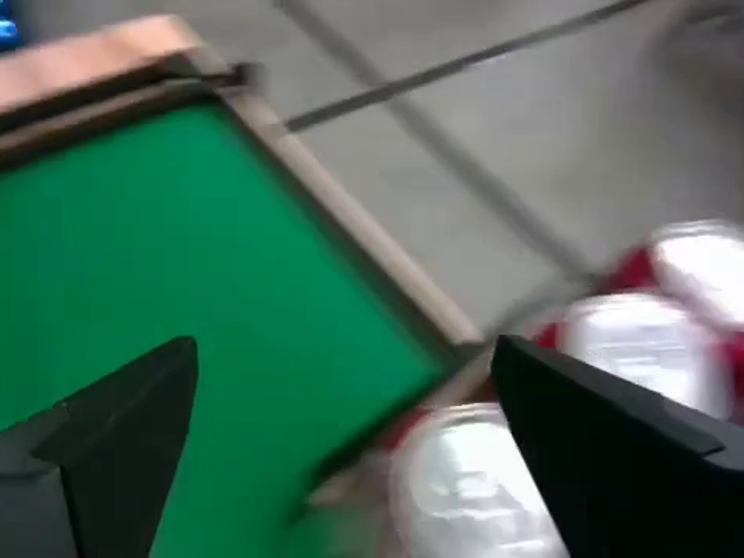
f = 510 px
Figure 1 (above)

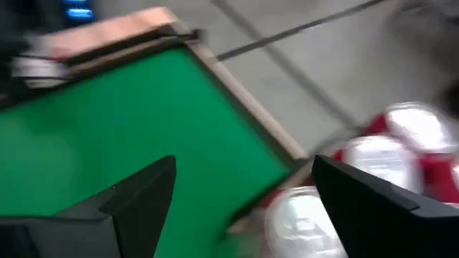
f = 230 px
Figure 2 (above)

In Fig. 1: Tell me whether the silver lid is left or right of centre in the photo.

right

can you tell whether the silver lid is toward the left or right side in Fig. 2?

right

